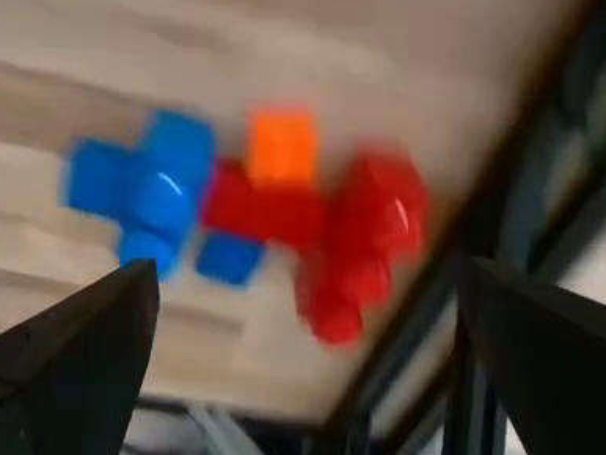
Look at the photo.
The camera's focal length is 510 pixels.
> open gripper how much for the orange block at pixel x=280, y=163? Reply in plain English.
Close to 3.3 cm.
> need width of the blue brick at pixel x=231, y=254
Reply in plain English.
Maybe 3.1 cm.
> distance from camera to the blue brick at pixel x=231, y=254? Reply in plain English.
27.7 cm, roughly.
